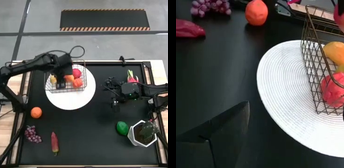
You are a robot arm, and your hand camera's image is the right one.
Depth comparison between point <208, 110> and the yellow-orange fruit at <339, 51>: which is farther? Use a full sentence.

Between point <208, 110> and the yellow-orange fruit at <339, 51>, the object deeper in the scene is the yellow-orange fruit at <339, 51>.

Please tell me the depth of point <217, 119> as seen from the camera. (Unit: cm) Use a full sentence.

Measured from the camera, point <217, 119> is 8.0 centimeters away.

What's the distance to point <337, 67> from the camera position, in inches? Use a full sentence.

From where the picture was taken, point <337, 67> is about 17.1 inches away.

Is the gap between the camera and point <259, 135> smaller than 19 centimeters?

Nope

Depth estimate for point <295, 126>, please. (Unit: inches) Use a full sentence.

The distance from the camera to point <295, 126> is 11.7 inches.

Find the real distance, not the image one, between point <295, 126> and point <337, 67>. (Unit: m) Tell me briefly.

Straight-line distance, point <295, 126> to point <337, 67>: 0.256 meters.

